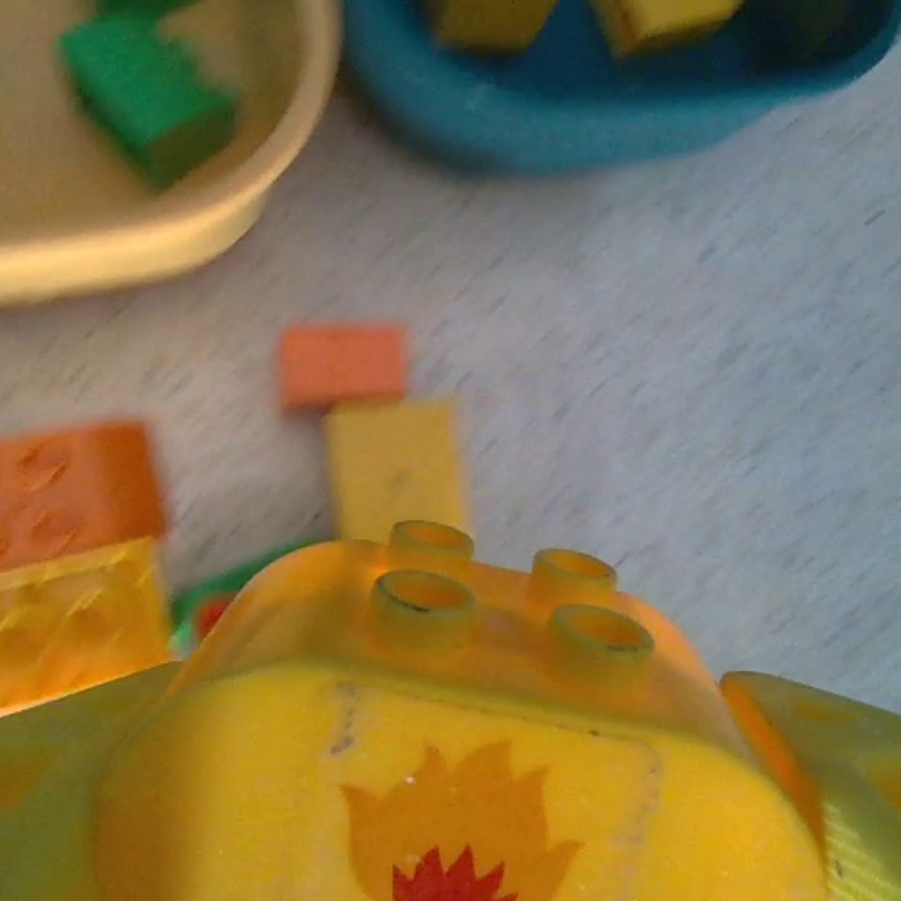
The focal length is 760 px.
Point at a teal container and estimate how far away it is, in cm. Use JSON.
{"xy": [559, 107], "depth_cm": 17.3}
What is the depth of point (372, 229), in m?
0.23
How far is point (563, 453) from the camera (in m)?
0.23
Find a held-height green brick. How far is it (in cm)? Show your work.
Position in the image: (138, 80)
Endpoints: (105, 127), (188, 51)
Apparent span = sqrt((188 - 105)^2 + (127 - 51)^2) = 113 px
True span: about 2.9 cm
Distance = focal length * true span / apparent span = 760 * 2.9 / 113 = 19.5 cm
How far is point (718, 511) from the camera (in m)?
0.25
